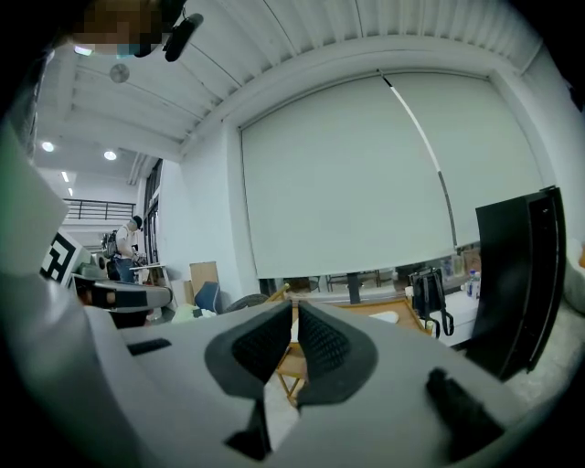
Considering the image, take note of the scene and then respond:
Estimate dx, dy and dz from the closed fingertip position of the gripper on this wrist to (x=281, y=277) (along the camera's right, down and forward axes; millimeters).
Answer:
(-118, 350, 1136)

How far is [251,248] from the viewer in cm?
138.5

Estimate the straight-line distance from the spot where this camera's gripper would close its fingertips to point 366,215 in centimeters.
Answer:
102.1

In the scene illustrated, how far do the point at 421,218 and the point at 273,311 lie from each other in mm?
1171

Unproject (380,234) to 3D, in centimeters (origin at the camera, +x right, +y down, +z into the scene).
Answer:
(62.6, 0.3, 90.8)

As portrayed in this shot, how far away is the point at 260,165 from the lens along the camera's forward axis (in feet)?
4.48

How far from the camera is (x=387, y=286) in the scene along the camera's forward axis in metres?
1.19

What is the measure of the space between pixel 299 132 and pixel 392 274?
1.67 metres

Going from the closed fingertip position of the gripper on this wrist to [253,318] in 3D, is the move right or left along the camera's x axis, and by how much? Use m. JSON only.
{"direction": "left", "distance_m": 0.019}

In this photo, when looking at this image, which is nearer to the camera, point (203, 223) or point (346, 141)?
point (346, 141)

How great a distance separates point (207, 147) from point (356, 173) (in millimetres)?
1904

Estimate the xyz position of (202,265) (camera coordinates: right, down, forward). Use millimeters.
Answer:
(-1101, 377, 1449)

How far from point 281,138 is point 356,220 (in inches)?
43.62

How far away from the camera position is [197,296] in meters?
1.17

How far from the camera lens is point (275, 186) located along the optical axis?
50.29 inches

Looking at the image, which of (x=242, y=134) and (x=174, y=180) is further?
(x=174, y=180)

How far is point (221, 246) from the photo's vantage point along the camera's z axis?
1.29m

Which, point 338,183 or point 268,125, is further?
point 268,125

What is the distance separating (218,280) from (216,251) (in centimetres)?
31.0

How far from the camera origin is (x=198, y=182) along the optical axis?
154.2 centimetres

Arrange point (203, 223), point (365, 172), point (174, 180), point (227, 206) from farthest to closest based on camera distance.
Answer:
point (174, 180) → point (203, 223) → point (227, 206) → point (365, 172)

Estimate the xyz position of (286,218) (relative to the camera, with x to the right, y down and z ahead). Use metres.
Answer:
(-0.072, -0.144, 1.223)

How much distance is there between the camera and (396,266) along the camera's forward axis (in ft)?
2.81

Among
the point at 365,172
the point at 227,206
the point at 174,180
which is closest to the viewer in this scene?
the point at 365,172

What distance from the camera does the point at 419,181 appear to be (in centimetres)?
78.0

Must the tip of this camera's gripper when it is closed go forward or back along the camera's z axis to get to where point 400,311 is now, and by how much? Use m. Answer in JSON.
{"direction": "forward", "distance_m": 0.371}

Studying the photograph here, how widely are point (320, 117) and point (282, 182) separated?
75.6 cm
